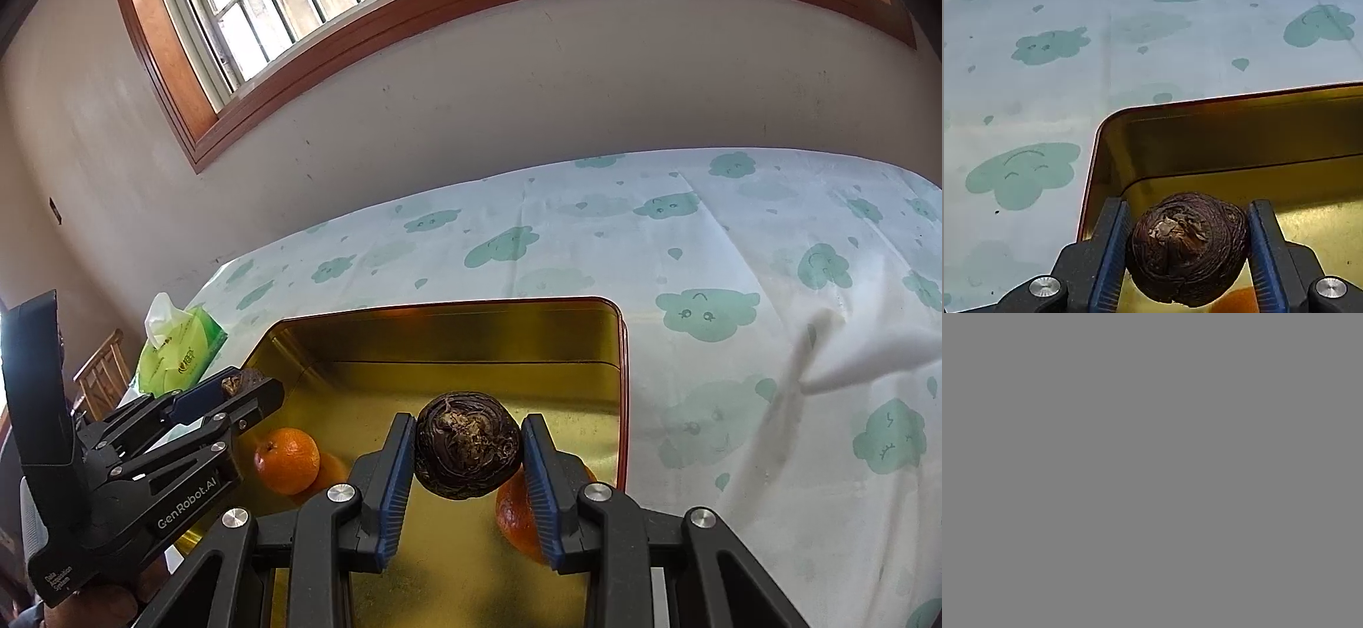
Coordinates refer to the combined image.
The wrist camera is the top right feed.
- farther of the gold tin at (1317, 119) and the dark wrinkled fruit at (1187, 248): The gold tin.
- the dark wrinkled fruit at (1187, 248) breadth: 3.3cm.
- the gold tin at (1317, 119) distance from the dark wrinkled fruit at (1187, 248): 10.0cm.
